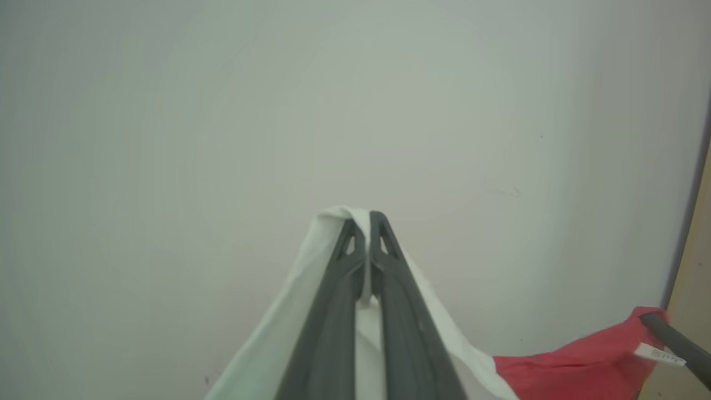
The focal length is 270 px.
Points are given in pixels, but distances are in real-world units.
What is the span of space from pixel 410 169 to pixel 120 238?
0.353 metres

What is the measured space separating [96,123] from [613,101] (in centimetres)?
87.4

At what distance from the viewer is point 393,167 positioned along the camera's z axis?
39.7 centimetres

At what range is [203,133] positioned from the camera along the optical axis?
0.268m

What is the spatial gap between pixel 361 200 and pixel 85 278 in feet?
0.921

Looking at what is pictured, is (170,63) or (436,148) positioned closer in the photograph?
(170,63)

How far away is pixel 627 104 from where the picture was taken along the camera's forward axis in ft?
1.928

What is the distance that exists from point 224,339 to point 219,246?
102 millimetres

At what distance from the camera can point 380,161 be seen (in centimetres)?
38.8

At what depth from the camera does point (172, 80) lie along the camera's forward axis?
0.255 m

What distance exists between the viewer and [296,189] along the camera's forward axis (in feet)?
1.016

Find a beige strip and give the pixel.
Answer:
(694, 277)

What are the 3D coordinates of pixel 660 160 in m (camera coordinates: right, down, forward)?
(0.779, -0.078, 0.657)

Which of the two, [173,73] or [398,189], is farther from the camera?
[398,189]

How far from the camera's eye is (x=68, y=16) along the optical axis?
22.3 centimetres

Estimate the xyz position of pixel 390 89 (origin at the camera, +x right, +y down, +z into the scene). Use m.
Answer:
(0.055, -0.158, 0.423)

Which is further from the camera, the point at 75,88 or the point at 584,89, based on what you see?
the point at 584,89

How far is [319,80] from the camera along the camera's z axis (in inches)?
15.17
